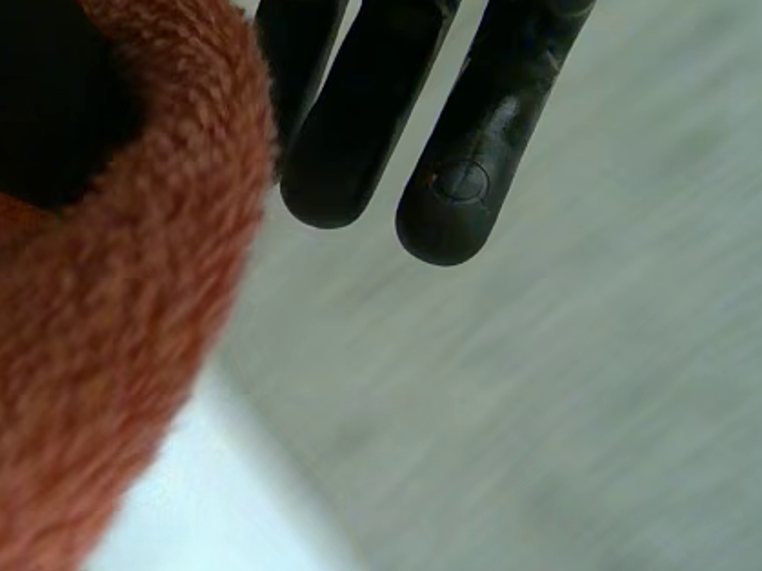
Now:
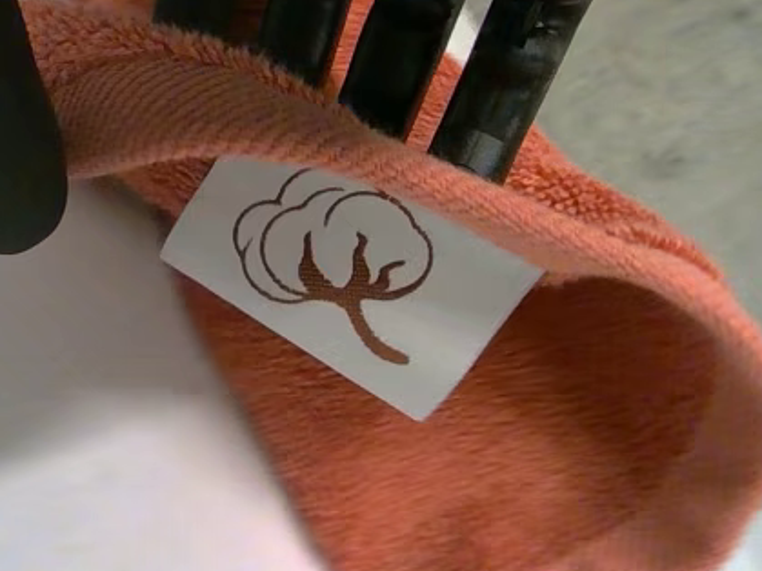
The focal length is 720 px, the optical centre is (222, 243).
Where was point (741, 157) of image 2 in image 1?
[422, 418]
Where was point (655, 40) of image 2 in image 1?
[324, 305]
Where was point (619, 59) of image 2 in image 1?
[296, 325]
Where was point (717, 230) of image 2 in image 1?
[419, 495]
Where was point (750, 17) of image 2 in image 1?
[398, 279]
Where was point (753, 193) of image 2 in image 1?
[442, 454]
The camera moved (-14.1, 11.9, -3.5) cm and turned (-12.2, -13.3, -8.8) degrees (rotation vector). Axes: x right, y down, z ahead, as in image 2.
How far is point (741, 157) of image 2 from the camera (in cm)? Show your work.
In image 1: (422, 418)
Lens distortion: small
Without the rotation = (422, 418) rotated by (12.2, 13.3, 8.8) degrees = (587, 313)
Parallax in y = 313 − 157 = 156 px
Pixels from centre = 313 − 243 = 70 px
Depth = (focal length × move down − pixels from centre × move ahead) / parallax = (720 × 11.9 − 70 × (-3.5)) / 156 = (8568 − (-245)) / 156 = 8813 / 156 = 56.5 cm
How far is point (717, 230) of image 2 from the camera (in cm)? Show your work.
In image 1: (419, 495)
Lens distortion: small
Without the rotation = (419, 495) rotated by (12.2, 13.3, 8.8) degrees = (565, 387)
Parallax in y = 387 − 230 = 157 px
Pixels from centre = 387 − 243 = 144 px
Depth = (focal length × move down − pixels from centre × move ahead) / parallax = (720 × 11.9 − 144 × (-3.5)) / 157 = (8568 − (-504)) / 157 = 9072 / 157 = 57.8 cm
